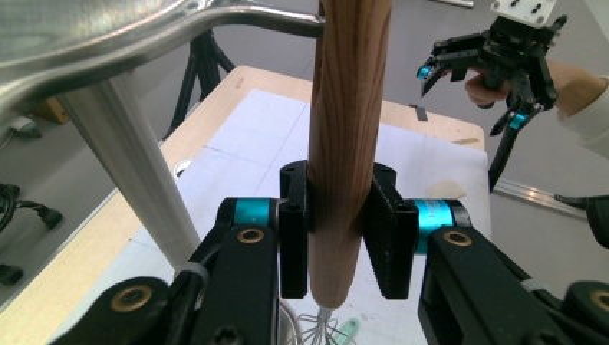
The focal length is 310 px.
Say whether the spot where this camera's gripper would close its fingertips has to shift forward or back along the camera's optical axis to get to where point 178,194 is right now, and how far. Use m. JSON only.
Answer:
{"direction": "forward", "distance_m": 0.018}

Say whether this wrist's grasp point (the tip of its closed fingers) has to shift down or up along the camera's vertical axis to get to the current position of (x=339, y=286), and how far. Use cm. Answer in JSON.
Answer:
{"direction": "down", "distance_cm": 3.9}

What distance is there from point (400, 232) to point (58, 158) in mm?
1649

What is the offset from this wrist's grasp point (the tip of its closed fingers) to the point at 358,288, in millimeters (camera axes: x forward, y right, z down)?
(303, 62, 148)

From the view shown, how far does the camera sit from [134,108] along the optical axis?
0.308 ft

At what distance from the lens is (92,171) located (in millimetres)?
1289

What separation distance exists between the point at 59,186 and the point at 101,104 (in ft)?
4.849

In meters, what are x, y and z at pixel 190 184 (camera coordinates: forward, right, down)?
(0.510, -0.187, 0.020)

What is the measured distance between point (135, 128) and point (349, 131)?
66 mm

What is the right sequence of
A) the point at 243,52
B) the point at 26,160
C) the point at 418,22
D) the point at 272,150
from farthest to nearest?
the point at 418,22 > the point at 243,52 > the point at 26,160 > the point at 272,150

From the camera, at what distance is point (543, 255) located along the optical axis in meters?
1.165

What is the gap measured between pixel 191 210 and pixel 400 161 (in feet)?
1.207

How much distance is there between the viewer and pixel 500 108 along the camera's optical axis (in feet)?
5.554

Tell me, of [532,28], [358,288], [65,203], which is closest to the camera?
[532,28]

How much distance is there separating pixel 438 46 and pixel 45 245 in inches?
52.64

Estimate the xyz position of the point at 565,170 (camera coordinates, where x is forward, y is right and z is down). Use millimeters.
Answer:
(1426, 1201, -10)

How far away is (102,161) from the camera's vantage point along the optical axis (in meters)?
0.101

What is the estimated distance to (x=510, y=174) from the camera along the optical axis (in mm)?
1388

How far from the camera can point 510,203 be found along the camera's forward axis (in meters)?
1.308

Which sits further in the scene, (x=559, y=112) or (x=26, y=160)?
(x=26, y=160)

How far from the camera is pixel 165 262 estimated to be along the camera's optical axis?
1.392ft

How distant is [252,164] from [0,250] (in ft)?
3.633

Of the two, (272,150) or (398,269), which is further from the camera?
(272,150)

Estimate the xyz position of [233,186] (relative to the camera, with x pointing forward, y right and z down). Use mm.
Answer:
(513, -117, 23)

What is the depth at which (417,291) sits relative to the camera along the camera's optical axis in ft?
1.372

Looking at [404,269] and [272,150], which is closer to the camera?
[404,269]

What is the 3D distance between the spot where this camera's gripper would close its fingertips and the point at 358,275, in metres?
0.349
